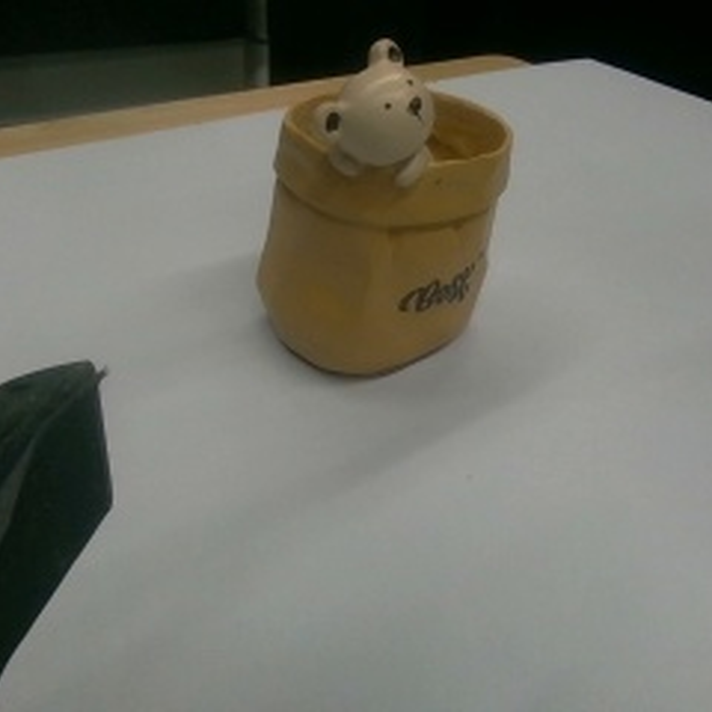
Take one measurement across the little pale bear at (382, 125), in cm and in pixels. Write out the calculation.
Real span ~ 3.0 cm
Edge pixels: (344, 170), (419, 82)
Span in the image = sqrt((419 - 344)**2 + (170 - 82)**2) = 116 px
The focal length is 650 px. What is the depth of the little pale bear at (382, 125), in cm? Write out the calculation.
Distance from the camera = focal length * real span / span in the image = 650 * 3.0 / 116 = 16.8 cm
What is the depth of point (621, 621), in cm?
16.5
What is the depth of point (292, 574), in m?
0.168
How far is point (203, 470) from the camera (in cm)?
19.1
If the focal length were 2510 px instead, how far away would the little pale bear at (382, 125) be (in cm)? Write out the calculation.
Distance from the camera = focal length * real span / span in the image = 2510 * 3.0 / 116 = 64.9 cm
